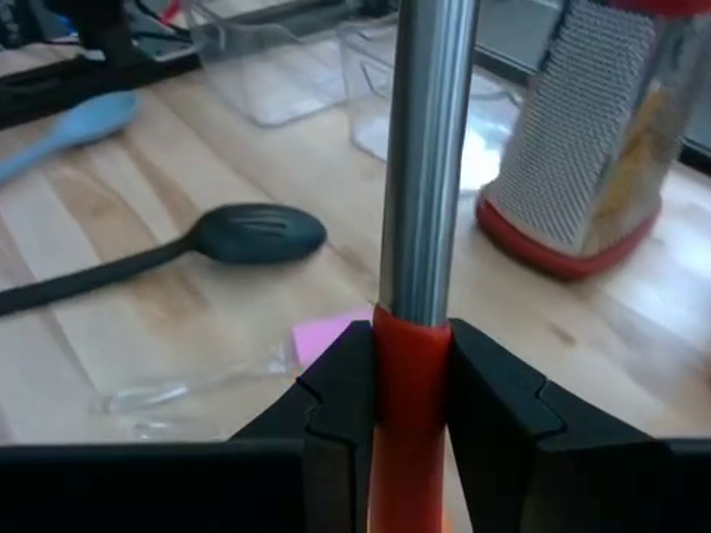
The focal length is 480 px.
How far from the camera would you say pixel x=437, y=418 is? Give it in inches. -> 3.8
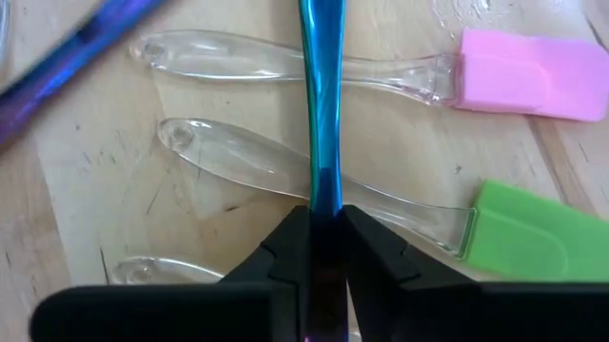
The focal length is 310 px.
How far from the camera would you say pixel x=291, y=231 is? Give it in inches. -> 3.3
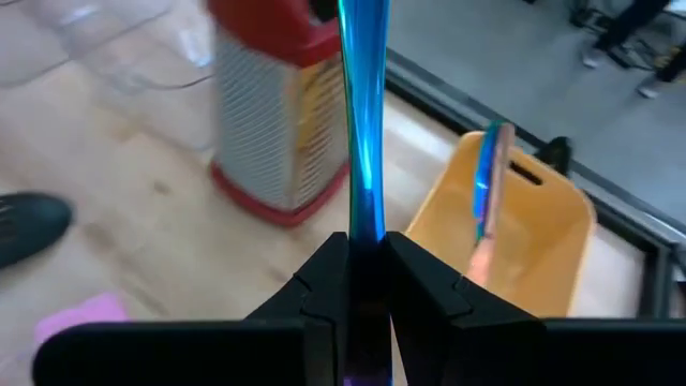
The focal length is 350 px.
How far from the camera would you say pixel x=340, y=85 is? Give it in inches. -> 9.5
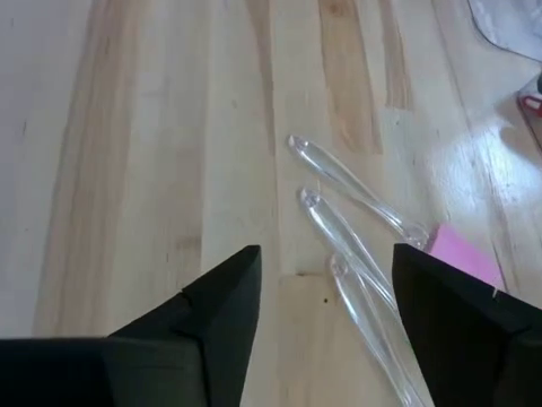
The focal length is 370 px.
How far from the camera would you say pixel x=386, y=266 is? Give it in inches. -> 9.5
